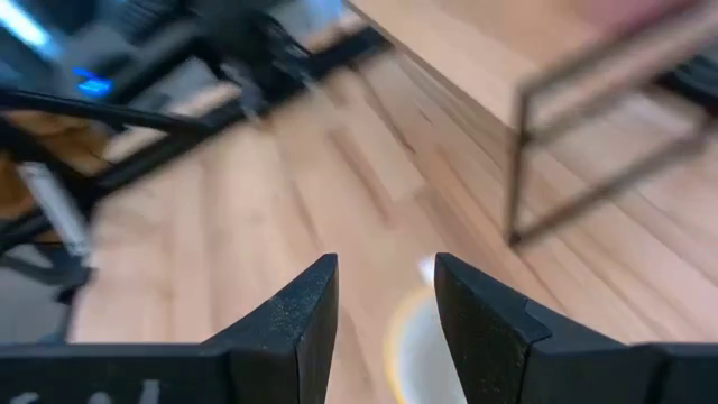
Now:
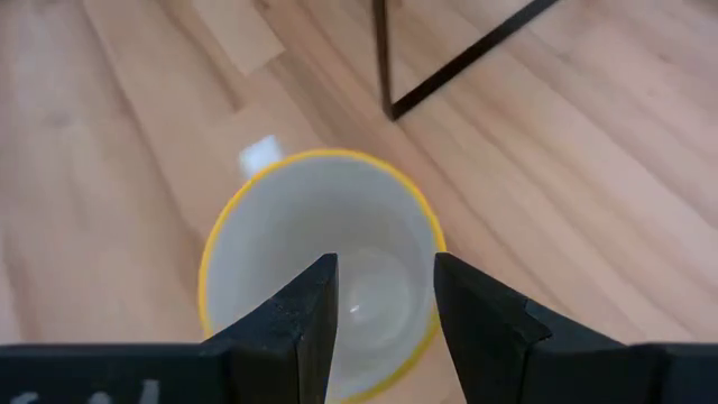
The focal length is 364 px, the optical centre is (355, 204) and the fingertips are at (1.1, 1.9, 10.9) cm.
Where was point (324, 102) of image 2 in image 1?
[458, 230]
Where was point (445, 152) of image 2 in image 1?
[558, 281]
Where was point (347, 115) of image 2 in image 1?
[475, 242]
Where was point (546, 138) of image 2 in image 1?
[646, 274]
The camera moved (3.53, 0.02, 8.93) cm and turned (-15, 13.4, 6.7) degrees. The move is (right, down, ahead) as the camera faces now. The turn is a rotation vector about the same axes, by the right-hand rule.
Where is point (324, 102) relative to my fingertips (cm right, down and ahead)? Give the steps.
Match in image 1: (458, 230)
Lens distortion: small
Without the rotation = (458, 230) rotated by (15, -13.4, -6.7) degrees = (368, 127)
Disparity in x = 368 - 324 = 44 px
Pixels from centre = 368 - 355 = 13 px
Depth = (focal length × move right - pixels from centre × move ahead) / disparity = (364 × 3.53 - 13 × 8.93) / 44 = (1284.92 - 116.09) / 44 = 1168.83 / 44 = 26.6 cm
Right of the camera = (x - centre x) × depth / focal length = (324 - 355) × 26.6 / 364 = -2.3 cm
Down from the camera = (y - centre y) × depth / focal length = (102 - 204) × 26.6 / 364 = -7.5 cm
From the fingertips = (right, down, depth) - fingertips = (-2.3, -7.5, 26.6) - (1.1, 1.9, 10.9) = (-3.4, -9.4, 15.7) cm
Between the fingers? no
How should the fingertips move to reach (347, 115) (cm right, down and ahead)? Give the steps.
Match in image 1: (475, 242)
Lens distortion: small
Without the rotation = (475, 242) rotated by (15, -13.4, -6.7) degrees = (384, 137)
Disparity in x = 384 - 347 = 37 px
Pixels from centre = 384 - 355 = 29 px
Depth = (focal length × move right - pixels from centre × move ahead) / disparity = (364 × 3.53 - 29 × 8.93) / 37 = (1284.92 - 258.97) / 37 = 1025.95 / 37 = 27.7 cm
Right of the camera = (x - centre x) × depth / focal length = (347 - 355) × 27.7 / 364 = -0.6 cm
Down from the camera = (y - centre y) × depth / focal length = (115 - 204) × 27.7 / 364 = -6.8 cm
From the fingertips = (right, down, depth) - fingertips = (-0.6, -6.8, 27.7) - (1.1, 1.9, 10.9) = (-1.7, -8.7, 16.8) cm
Between the fingers? no
